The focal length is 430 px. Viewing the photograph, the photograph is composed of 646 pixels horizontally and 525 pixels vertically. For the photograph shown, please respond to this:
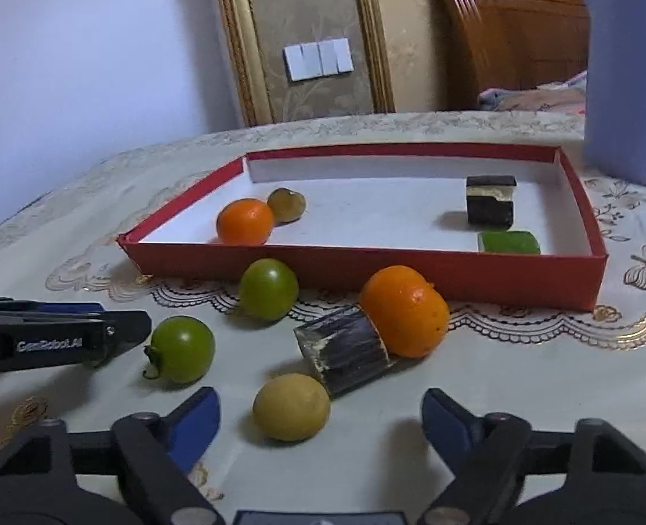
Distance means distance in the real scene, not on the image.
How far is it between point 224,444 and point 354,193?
264 millimetres

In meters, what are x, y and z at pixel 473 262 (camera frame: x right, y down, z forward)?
(0.075, 0.000, 0.207)

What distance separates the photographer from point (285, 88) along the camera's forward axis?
3.313 ft

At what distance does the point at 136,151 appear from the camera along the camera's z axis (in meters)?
0.843

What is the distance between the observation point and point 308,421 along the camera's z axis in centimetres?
15.8

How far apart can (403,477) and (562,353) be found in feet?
0.322

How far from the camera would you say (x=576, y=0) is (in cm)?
122.6

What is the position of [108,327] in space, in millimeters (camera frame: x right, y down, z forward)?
(-114, 34, 209)

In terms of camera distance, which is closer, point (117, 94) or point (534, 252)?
point (534, 252)

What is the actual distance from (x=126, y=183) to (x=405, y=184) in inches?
16.75

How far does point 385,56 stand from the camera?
107.3 centimetres

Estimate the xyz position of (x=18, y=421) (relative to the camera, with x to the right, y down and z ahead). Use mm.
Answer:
(-174, 87, 189)

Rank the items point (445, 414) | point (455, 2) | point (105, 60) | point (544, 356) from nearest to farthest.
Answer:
point (445, 414) → point (544, 356) → point (105, 60) → point (455, 2)

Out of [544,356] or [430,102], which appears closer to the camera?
[544,356]

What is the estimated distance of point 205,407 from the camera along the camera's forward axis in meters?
0.118

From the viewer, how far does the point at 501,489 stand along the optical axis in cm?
6.2

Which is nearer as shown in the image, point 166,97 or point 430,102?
point 166,97

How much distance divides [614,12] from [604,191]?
0.180 m

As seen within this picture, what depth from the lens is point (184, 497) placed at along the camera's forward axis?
0.060 meters

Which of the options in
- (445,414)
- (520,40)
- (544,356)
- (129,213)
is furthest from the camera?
(520,40)

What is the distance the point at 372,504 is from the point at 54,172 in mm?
1087

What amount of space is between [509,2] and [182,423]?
1494 millimetres

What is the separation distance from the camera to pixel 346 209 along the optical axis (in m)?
0.356
